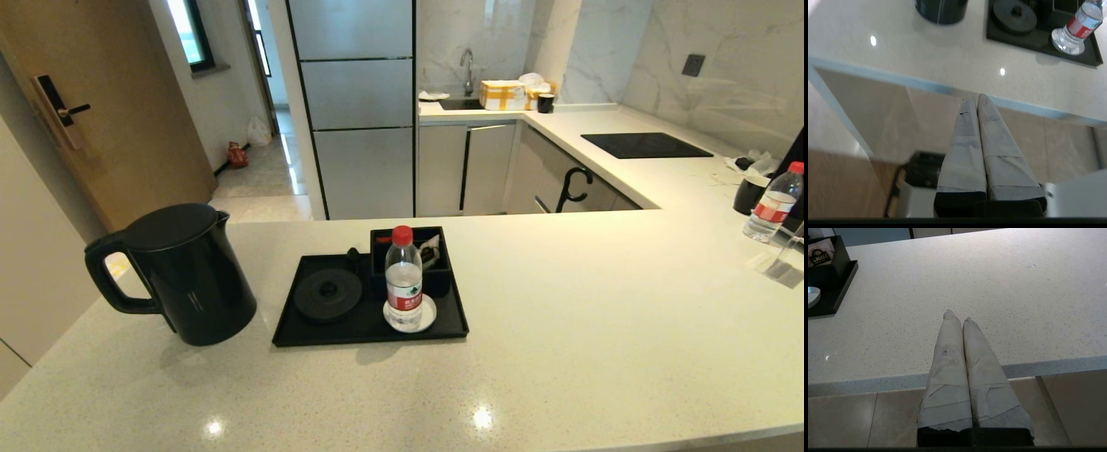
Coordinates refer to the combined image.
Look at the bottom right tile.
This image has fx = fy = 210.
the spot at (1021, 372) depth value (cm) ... 31.0
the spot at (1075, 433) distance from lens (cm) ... 99.6
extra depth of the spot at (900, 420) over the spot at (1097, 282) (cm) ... 75.2
